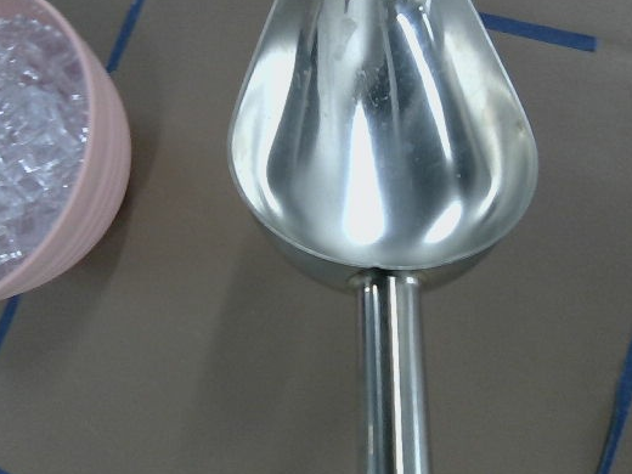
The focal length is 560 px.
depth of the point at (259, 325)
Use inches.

From the viewpoint of this photo, the point at (259, 325) is 14.4 inches away.

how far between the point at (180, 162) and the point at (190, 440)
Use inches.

The distance separating the point at (180, 162) and the point at (190, 440) is roughly 7.3 inches.

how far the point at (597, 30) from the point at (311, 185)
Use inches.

Straight-line distance, the point at (597, 30) to the point at (311, 185): 10.8 inches.

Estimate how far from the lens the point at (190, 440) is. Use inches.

The range from the camera to the point at (190, 440) is 14.5 inches.

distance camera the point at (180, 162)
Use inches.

The depth of the point at (180, 162) is 15.6 inches.

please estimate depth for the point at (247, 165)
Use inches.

Relative to the camera, the point at (247, 165) sits at a depth of 6.2 inches.

